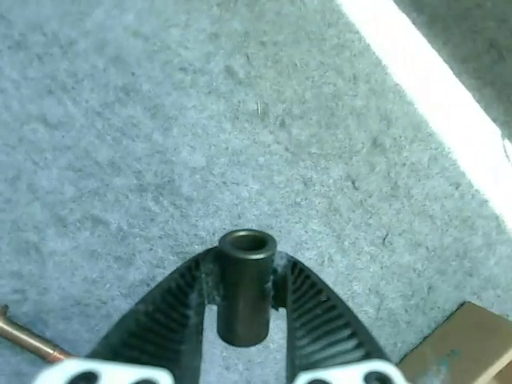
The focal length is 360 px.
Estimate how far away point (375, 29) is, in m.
0.233
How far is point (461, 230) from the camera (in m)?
0.244
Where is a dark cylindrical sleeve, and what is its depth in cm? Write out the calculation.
Position in the image: (246, 289)
Edges: (245, 230), (245, 346)
Apparent size = 346 - 230 = 116 px
Real size ≈ 3.9 cm
Distance = focal length * real size / apparent size = 360 * 3.9 / 116 = 12.1 cm
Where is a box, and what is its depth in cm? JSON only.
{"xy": [468, 348], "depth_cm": 21.2}
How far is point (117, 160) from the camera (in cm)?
21.6
